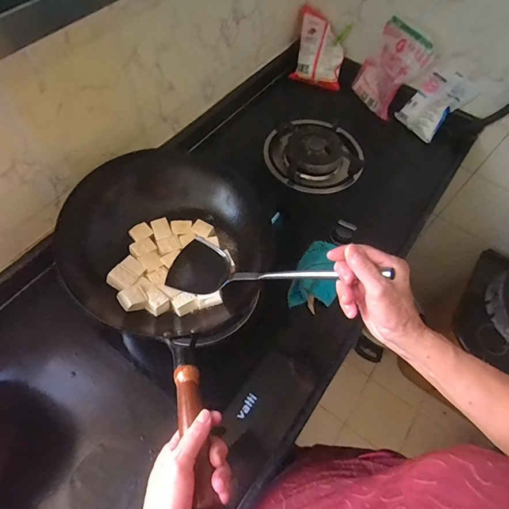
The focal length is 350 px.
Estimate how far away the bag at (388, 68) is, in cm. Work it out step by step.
Opposite edges: (419, 30), (363, 102)
Physical size: about 24.2 cm
Size in pixels = sqrt((419 - 363)^2 + (102 - 30)^2) = 91 px
Distance = focal length * physical size / size in pixels = 350 * 24.2 / 91 = 93.1 cm
